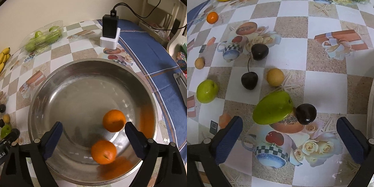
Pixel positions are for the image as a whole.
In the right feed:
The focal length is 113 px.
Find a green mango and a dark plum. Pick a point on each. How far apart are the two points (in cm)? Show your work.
Green mango: at (273, 108), depth: about 13.1 cm
Dark plum: at (306, 113), depth: about 13.4 cm
Gap across the image: about 4.1 cm
Depth gap = 13.4 - 13.1 = 0.3 cm
Total distance = sqrt(gap across the image^2 + depth gap^2) = sqrt(4.1^2 + 0.3^2) = 4.1 cm
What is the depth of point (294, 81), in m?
0.168
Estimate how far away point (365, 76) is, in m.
0.155
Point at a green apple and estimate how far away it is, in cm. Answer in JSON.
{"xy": [206, 91], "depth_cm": 15.0}
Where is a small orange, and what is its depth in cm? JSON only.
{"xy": [212, 17], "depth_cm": 22.2}
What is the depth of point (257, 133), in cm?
15.1
